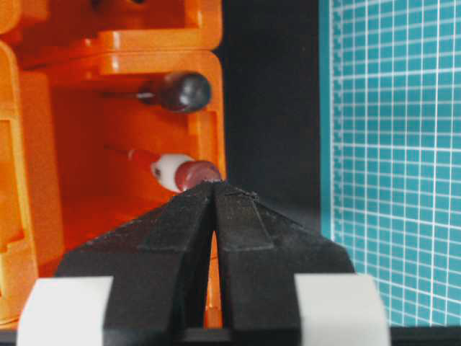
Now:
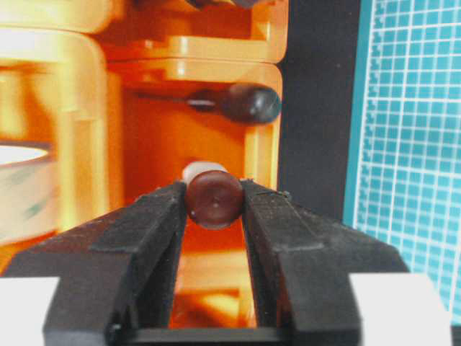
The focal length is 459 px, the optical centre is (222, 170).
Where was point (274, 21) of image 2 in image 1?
[206, 9]
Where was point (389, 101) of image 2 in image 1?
[354, 79]
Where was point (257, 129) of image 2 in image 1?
[199, 117]
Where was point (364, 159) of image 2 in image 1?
[335, 140]
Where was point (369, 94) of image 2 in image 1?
[334, 74]
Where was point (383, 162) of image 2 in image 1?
[354, 142]
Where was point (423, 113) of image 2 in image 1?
[387, 88]
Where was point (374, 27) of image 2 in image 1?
[333, 6]
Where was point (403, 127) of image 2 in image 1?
[369, 104]
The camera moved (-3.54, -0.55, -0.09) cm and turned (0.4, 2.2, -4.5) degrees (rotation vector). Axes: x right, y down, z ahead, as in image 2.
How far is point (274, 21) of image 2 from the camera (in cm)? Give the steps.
Match in image 1: (206, 9)
Lens distortion: small
Corrected for the turn = (206, 9) rotated by (-0.4, -2.2, 4.5) degrees = (201, 11)
Parallax in x = 201 − 274 = -73 px
Pixels from centre = 201 − 222 = -21 px
Depth = (focal length × move right − pixels from centre × move ahead) ÷ parallax = (459 × (-3.54) − (-21) × (-0.09)) ÷ (-73) = (-1624.86 − 1.89) ÷ (-73) = -1626.75 ÷ (-73) = 22.3 cm
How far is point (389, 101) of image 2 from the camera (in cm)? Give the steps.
Match in image 1: (354, 79)
Lens distortion: small
Corrected for the turn = (354, 79) rotated by (-0.4, -2.2, 4.5) degrees = (341, 93)
Parallax in x = 341 − 389 = -48 px
Pixels from centre = 341 − 222 = 119 px
Depth = (focal length × move right − pixels from centre × move ahead) ÷ parallax = (459 × (-3.54) − 119 × (-0.09)) ÷ (-48) = (-1624.86 − (-10.71)) ÷ (-48) = -1614.15 ÷ (-48) = 33.6 cm
